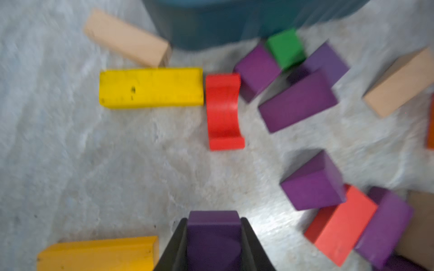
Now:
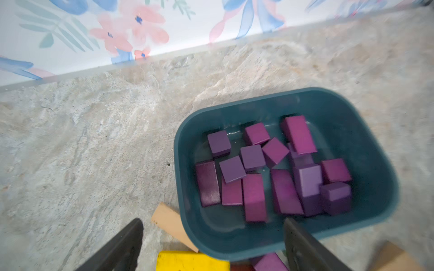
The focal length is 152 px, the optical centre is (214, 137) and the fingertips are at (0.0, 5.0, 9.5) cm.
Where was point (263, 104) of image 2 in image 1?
out of view
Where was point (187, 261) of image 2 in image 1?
[143, 77]
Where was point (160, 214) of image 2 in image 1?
[97, 23]
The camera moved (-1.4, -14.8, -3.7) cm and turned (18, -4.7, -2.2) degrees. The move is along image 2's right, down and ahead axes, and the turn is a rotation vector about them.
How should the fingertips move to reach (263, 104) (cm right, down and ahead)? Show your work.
Match in image 1: out of view, so can't triangulate
Depth by eye ≈ 21.7 cm
Right of the camera ≈ 7.0 cm
Down from the camera ≈ -4.4 cm
From the fingertips = (right, down, depth) − fingertips = (7.0, -4.4, 21.7) − (0.0, 5.0, 9.5) = (7.0, -9.4, 12.2) cm
Between the fingers? no
